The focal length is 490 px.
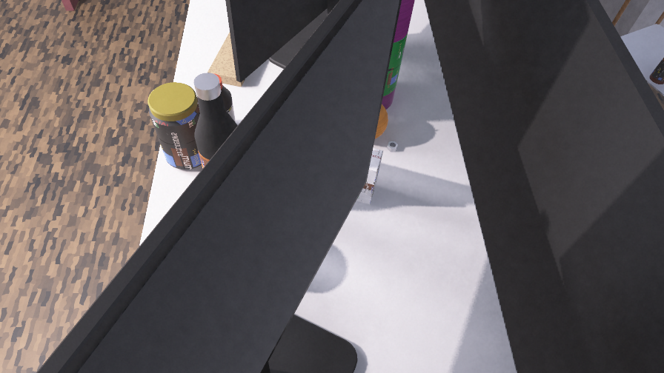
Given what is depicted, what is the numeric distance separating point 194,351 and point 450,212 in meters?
0.559

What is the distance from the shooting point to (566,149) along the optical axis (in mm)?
798

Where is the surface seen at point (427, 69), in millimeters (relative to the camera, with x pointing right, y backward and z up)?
(189, -963, 229)

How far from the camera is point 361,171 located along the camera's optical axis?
1.878 feet

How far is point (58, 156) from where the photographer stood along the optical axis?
1838 millimetres

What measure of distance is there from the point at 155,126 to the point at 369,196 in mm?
333

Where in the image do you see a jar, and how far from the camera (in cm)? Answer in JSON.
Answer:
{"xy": [176, 123], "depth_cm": 70.2}

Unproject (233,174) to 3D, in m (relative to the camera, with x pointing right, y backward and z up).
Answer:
(-0.048, -0.238, 0.006)

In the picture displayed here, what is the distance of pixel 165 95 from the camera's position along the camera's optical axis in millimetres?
708

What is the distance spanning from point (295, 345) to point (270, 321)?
206 millimetres

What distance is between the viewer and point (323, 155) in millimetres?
383

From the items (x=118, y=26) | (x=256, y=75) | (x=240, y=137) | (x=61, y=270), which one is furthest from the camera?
(x=118, y=26)

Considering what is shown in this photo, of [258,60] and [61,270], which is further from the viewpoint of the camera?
[61,270]

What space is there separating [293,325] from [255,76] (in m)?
0.490

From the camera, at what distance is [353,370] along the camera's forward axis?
0.618 m

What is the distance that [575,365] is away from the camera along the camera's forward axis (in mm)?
773

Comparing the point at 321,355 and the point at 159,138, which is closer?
the point at 321,355

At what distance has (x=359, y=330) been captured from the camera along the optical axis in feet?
2.153
